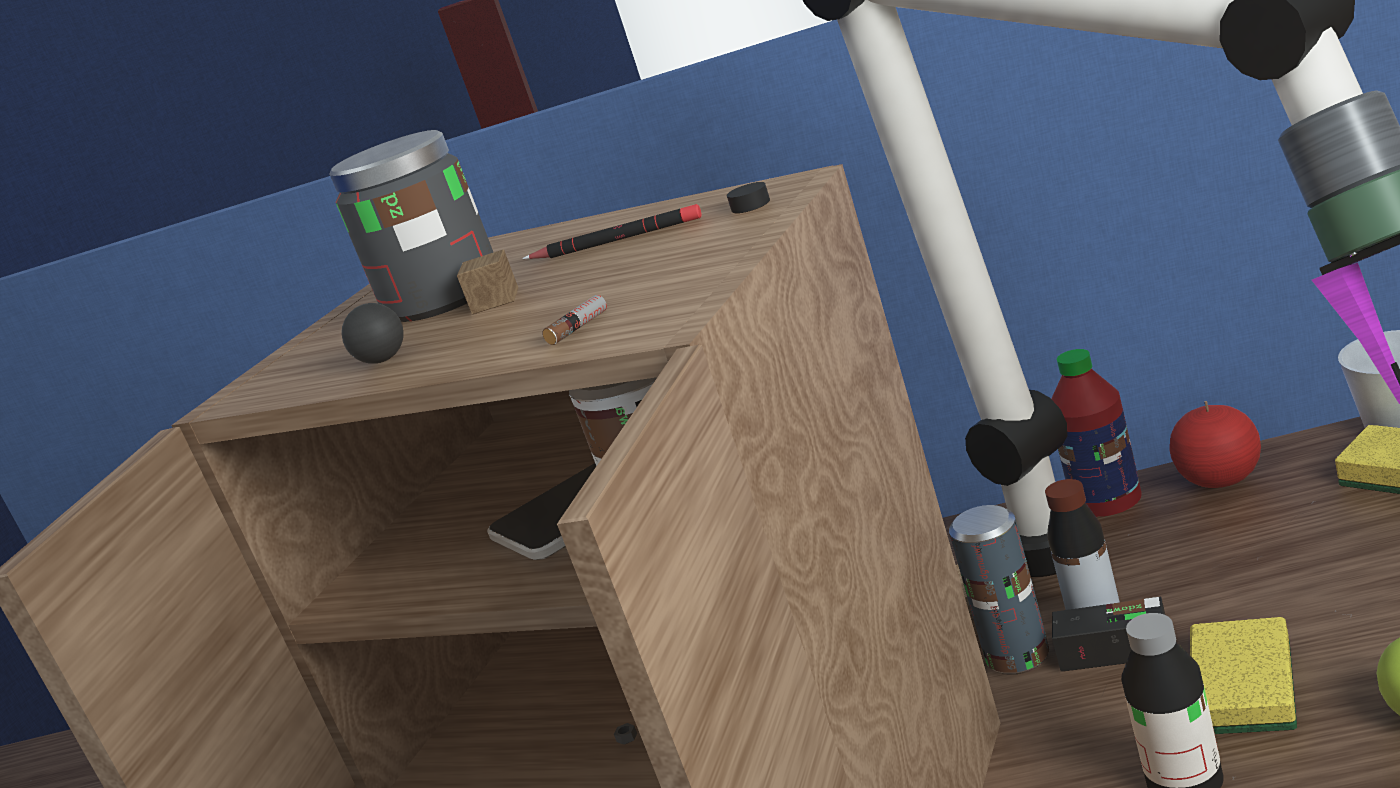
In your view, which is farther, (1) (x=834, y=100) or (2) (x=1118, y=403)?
(1) (x=834, y=100)

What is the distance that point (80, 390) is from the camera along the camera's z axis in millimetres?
1813

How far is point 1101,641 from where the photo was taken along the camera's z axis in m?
1.132

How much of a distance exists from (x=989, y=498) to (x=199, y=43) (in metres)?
3.229

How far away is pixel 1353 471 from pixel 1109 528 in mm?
213

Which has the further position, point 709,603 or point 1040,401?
point 1040,401

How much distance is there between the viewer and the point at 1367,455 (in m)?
1.250

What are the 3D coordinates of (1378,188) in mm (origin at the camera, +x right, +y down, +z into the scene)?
(436, -132, 923)

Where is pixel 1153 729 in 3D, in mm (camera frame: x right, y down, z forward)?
(303, 224, 960)

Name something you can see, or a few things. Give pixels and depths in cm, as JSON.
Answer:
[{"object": "ball", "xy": [372, 333], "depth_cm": 84.3}, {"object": "battery", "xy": [574, 319], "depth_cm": 79.6}]

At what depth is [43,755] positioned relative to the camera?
1.578 m

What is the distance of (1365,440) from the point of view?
50.13 inches

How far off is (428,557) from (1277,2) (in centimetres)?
66.6

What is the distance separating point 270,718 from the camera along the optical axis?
35.56 inches

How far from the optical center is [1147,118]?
5.223 feet

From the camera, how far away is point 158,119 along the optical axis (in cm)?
403.5

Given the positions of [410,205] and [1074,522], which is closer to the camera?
[410,205]

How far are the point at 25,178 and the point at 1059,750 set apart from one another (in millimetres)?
3357
